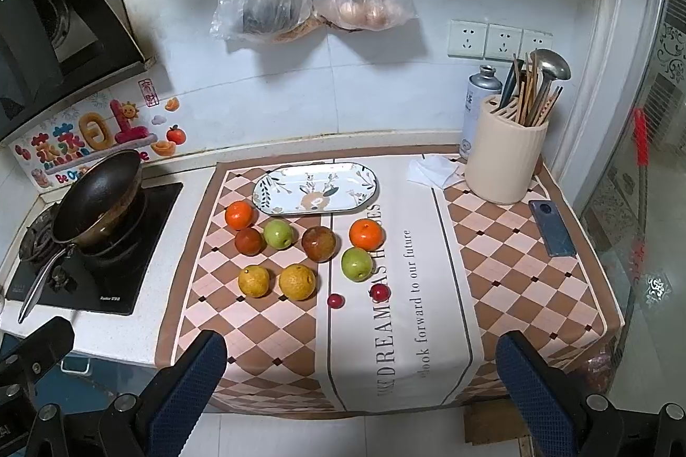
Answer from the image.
If the small red fruit seen at (379, 291) were picked up and set down at the cream utensil holder seen at (507, 149), it would have traveled across the image to the right.
In the photo, the oval plate seen at (320, 187) appears, relative to the cream utensil holder seen at (507, 149), more to the left.
Sliding the small red fruit seen at (379, 291) over to the cream utensil holder seen at (507, 149) would move it in the image in this vertical direction: up.
For the small red fruit seen at (379, 291) versus the oval plate seen at (320, 187) in the camera frame, the vertical direction is down.
